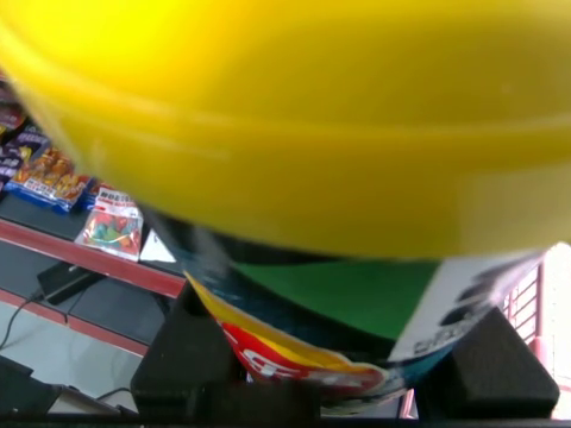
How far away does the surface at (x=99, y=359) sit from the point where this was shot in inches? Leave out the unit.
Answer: 43.0
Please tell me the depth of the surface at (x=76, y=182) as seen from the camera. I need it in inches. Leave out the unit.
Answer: 28.8
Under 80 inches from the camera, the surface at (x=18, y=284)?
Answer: Yep.
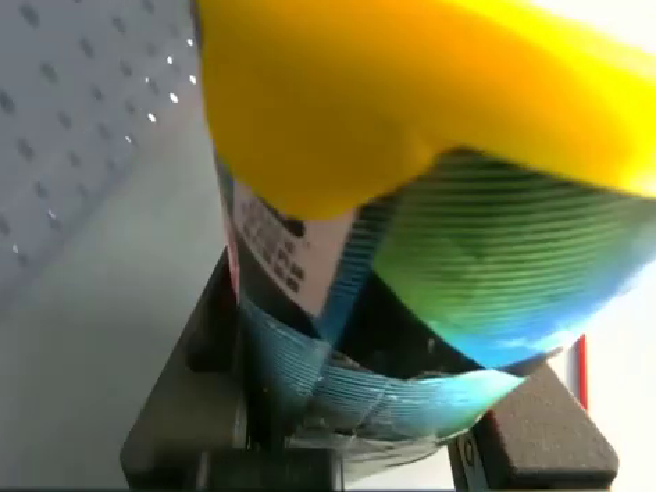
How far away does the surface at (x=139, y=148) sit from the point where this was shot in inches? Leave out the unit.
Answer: 11.4
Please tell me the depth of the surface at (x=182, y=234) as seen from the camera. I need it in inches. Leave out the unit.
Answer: 10.0
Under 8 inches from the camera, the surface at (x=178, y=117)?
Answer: Nope.
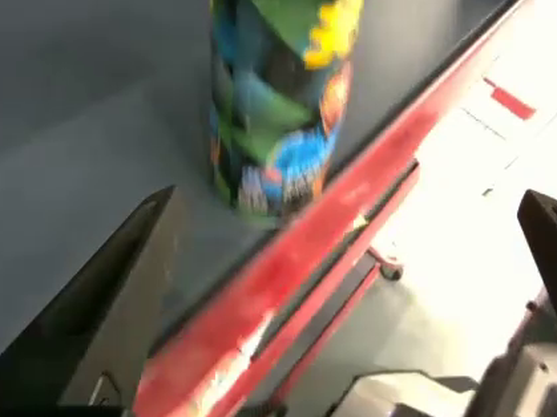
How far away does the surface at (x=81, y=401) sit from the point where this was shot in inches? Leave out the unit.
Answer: 2.9
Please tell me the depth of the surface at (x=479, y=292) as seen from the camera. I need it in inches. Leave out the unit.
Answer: 53.5
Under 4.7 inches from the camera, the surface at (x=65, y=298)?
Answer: Yep.
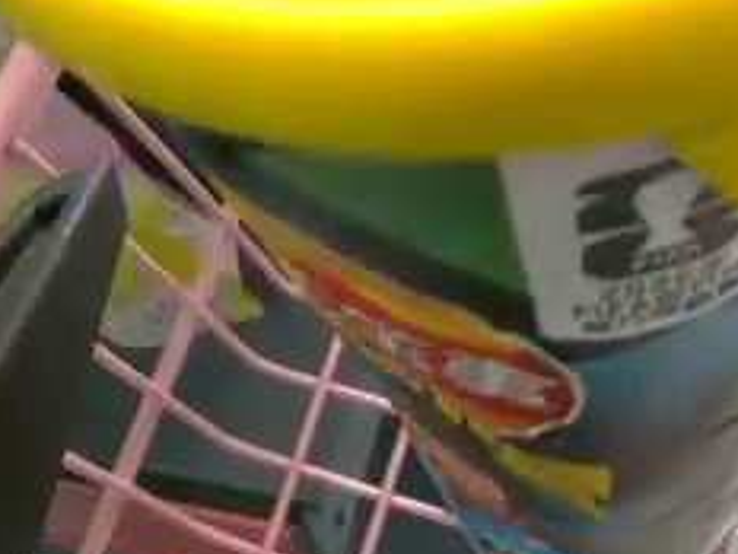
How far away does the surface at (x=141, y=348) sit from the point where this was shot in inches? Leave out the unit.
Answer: 16.1
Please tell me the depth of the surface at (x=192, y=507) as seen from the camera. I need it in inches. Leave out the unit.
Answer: 14.8
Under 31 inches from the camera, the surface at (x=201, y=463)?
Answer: Yep.
